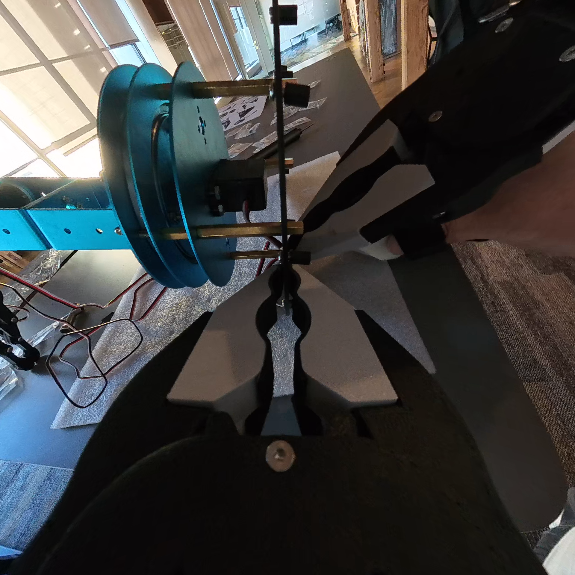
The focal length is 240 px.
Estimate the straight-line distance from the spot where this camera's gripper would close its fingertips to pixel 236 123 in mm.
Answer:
734

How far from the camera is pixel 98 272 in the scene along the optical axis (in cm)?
36.5

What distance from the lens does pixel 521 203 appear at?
0.122 m

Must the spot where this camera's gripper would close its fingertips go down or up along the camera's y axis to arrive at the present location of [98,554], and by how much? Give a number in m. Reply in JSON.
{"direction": "down", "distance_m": 0.057}

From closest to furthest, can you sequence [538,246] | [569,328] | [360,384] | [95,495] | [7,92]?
1. [95,495]
2. [360,384]
3. [538,246]
4. [569,328]
5. [7,92]

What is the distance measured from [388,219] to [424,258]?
69mm

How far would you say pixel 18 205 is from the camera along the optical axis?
6.65 inches

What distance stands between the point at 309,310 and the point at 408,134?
121 millimetres

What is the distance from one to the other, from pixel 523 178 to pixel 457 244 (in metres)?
1.588

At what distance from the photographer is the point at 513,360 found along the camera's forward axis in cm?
98.8

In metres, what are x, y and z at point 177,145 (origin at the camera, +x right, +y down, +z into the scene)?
(-0.045, -0.058, 0.098)

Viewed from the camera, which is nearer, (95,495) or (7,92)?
(95,495)

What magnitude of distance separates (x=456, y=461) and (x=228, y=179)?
14.3cm

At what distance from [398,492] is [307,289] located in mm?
75

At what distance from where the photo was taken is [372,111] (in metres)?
0.390

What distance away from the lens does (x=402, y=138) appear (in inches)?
5.52

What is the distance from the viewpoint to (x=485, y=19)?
173.6 cm

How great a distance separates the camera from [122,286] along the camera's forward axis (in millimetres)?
309

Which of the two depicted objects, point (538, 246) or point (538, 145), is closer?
point (538, 145)

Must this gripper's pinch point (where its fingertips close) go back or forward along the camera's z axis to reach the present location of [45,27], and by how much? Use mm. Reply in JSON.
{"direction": "forward", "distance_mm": 3136}

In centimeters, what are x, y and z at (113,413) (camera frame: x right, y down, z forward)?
(-4.5, 3.2, 6.2)

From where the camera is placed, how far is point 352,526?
0.135 ft

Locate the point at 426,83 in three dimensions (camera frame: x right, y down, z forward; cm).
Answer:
(7.4, -10.9, 12.9)

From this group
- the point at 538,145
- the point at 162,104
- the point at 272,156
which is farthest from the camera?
the point at 272,156

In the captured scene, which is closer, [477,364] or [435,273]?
[477,364]

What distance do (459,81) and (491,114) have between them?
0.031 m

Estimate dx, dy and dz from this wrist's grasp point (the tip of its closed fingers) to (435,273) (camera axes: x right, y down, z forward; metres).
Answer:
(0.100, 0.005, 0.009)
